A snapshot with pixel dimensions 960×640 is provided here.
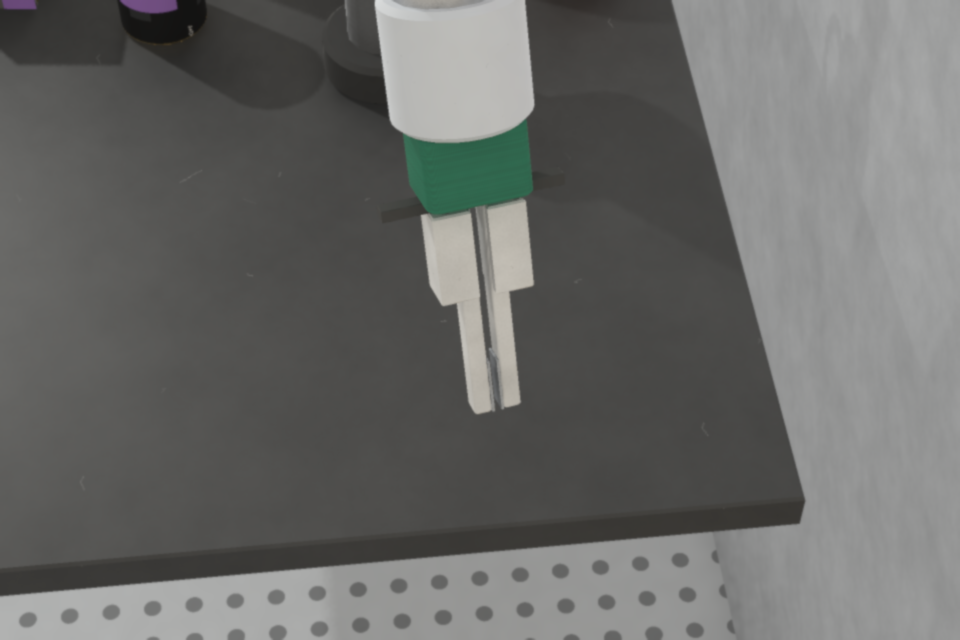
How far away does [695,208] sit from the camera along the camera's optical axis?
4.224 feet

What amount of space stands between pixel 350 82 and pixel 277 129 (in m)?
0.064

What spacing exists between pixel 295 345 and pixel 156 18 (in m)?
0.317

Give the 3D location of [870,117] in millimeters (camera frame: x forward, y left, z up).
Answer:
(1437, -307, 159)

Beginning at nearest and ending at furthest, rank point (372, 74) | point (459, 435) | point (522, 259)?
point (522, 259)
point (459, 435)
point (372, 74)

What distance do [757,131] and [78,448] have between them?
2.948 ft

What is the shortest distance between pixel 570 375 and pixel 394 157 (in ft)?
0.766

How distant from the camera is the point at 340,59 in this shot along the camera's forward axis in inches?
52.62

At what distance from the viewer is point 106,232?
127.2 cm

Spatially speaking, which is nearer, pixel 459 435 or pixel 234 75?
pixel 459 435

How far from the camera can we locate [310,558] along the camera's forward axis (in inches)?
44.13

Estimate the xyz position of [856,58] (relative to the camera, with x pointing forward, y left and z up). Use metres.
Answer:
(1.462, -0.301, 0.209)

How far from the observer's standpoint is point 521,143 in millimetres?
834

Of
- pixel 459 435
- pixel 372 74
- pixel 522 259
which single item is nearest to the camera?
pixel 522 259

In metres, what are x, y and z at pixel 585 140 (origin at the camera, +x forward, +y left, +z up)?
(1.331, -0.077, 0.131)

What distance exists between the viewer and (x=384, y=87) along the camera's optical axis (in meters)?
1.337

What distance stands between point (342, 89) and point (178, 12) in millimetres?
139

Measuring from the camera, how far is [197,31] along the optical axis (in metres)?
1.400

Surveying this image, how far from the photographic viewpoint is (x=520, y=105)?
82.0 cm

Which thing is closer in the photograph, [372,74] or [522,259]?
[522,259]

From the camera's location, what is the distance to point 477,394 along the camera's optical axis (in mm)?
905

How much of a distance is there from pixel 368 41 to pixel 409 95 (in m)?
0.533
